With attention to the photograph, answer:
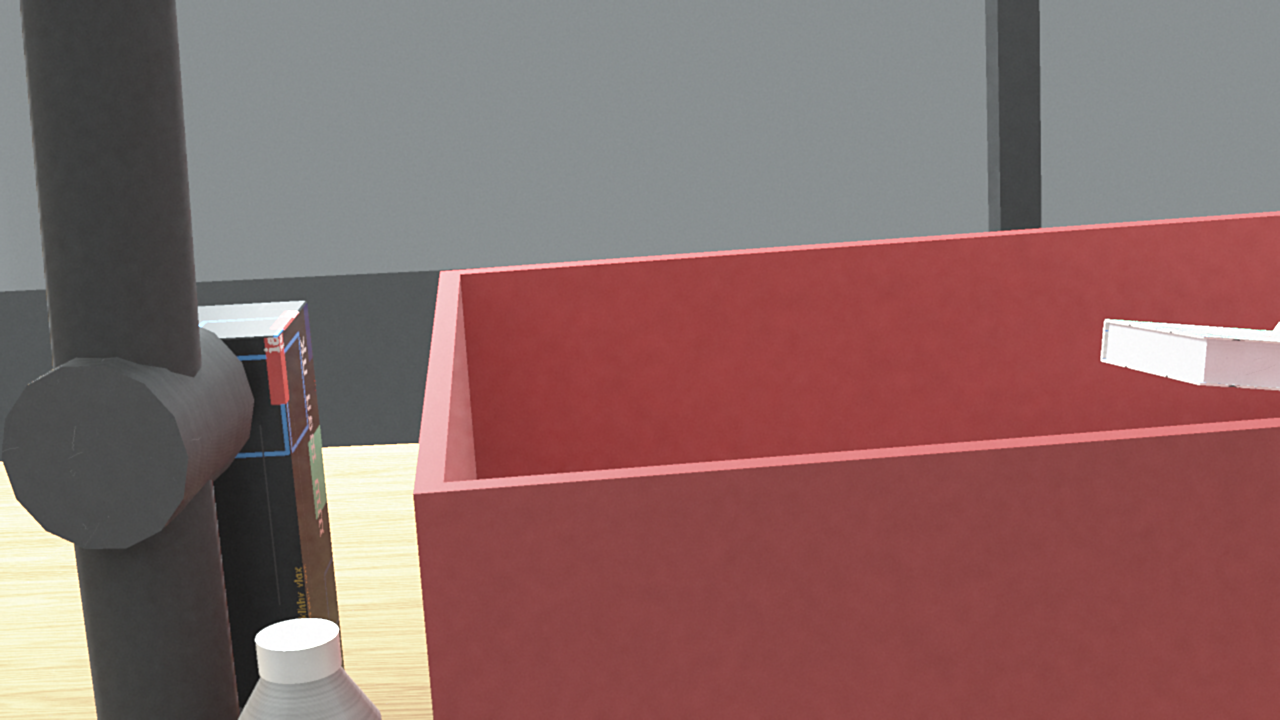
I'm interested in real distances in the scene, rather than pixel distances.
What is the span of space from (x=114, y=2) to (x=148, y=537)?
0.21m

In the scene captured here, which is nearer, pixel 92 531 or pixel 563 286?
pixel 92 531

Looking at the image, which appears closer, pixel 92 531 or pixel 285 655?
pixel 285 655

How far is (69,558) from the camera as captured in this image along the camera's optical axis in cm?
119.0

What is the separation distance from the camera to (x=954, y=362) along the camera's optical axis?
1.12m

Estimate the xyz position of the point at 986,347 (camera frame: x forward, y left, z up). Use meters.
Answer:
(1.123, -0.195, 0.007)

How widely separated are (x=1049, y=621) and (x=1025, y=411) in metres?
0.40

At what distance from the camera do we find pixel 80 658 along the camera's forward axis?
1.03 m

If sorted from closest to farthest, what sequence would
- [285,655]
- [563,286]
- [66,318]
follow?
[285,655] → [66,318] → [563,286]

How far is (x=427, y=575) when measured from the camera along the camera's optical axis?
0.72m

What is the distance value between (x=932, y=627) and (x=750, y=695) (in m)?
0.07

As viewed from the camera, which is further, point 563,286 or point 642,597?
point 563,286

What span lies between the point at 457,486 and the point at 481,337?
0.39 m

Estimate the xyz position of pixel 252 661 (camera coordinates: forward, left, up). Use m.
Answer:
(0.892, 0.173, -0.135)

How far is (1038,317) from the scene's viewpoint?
1121mm

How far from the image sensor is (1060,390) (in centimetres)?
113.2

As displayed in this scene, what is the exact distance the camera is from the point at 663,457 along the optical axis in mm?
1125

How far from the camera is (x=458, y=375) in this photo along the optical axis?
3.139ft

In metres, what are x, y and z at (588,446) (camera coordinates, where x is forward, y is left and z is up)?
(1.120, 0.029, -0.048)

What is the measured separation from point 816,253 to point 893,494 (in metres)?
0.39

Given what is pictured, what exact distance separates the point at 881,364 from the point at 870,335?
0.71 inches

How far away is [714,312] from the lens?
110.7 cm

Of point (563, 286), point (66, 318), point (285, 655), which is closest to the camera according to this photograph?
point (285, 655)
